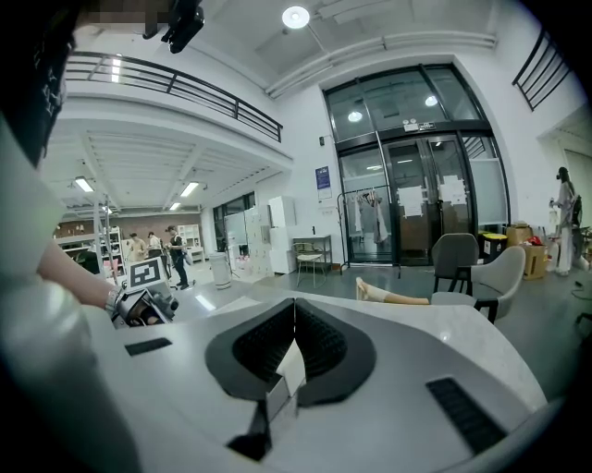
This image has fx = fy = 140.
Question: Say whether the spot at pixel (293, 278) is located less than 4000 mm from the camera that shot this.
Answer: yes

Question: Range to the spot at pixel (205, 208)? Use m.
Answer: 4.72 m

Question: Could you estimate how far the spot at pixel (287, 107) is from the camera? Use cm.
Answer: 297 cm

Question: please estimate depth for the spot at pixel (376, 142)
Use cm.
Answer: 225 cm

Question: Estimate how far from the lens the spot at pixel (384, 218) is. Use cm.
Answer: 238 cm

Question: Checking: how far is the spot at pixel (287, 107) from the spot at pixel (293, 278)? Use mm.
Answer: 4203 mm

